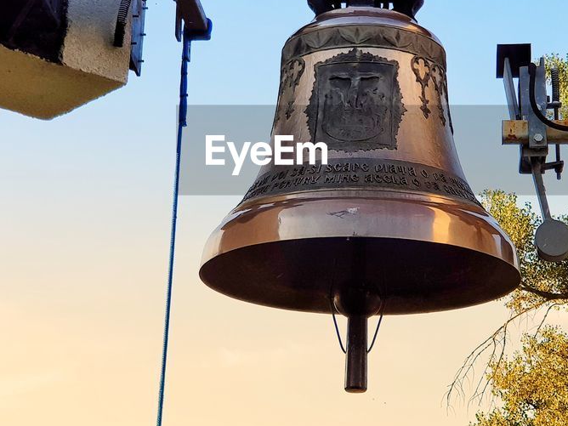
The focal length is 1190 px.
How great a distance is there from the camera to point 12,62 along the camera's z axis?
3.75 metres

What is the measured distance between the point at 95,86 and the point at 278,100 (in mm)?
1133

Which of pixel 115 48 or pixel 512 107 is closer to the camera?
pixel 512 107

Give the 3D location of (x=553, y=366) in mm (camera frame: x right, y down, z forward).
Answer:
(2014, 1148, 8896)

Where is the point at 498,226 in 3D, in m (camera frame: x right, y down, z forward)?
(0.51, 0.03, 2.82)

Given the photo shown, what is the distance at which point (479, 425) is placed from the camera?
9055mm

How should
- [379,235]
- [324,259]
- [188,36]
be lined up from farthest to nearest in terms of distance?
[188,36], [324,259], [379,235]

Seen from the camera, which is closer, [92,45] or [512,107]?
[512,107]

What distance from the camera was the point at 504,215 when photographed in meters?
9.08

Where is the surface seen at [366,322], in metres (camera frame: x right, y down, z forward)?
(0.20, 0.27, 2.92)

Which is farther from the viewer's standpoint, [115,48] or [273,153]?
[115,48]

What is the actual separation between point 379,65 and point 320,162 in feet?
0.95

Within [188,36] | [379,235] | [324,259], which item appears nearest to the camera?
[379,235]

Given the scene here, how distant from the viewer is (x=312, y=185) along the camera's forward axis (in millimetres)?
2704

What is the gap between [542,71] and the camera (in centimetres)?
303

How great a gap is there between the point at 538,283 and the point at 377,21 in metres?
6.95

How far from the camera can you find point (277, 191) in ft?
9.02

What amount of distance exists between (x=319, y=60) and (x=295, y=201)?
42 cm

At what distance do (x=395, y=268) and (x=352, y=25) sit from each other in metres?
0.63

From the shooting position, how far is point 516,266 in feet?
9.36

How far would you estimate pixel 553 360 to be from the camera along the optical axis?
352 inches

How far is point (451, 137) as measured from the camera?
3.00 meters

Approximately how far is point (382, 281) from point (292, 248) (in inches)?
10.0
